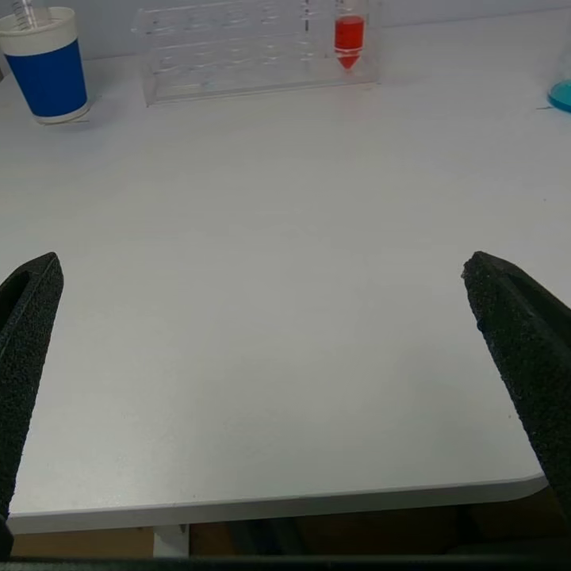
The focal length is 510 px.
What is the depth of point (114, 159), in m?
0.46
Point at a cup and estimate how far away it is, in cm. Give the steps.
Pixel: (40, 50)
Edges: (13, 72), (81, 60)
Span in pixels = √((81 - 13)² + (72 - 60)²) = 69 px
Actual span ≈ 6.6 cm
Depth = focal length · actual span / span in pixels = 510 · 6.6 / 69 = 48.8 cm
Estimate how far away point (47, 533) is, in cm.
23.7
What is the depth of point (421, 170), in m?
0.39
